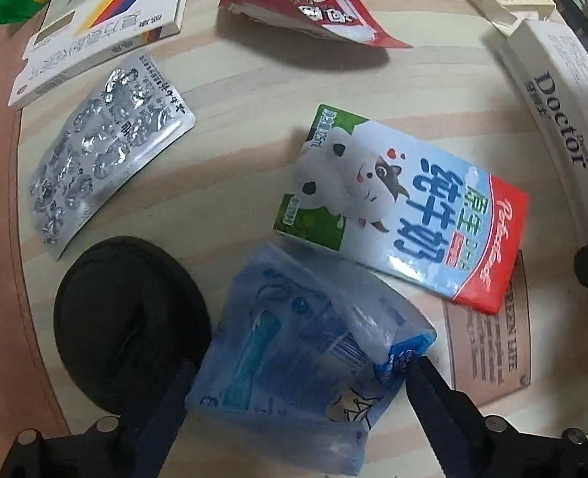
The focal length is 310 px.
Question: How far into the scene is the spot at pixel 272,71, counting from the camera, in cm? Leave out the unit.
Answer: 16.7

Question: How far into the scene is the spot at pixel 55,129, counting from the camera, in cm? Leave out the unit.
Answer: 17.6

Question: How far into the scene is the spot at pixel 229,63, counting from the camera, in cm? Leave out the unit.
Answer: 16.9

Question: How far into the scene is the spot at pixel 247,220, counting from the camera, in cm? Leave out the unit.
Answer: 16.1

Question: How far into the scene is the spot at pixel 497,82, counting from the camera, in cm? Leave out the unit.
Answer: 15.7

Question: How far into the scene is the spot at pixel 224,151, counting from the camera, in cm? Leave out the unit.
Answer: 16.5

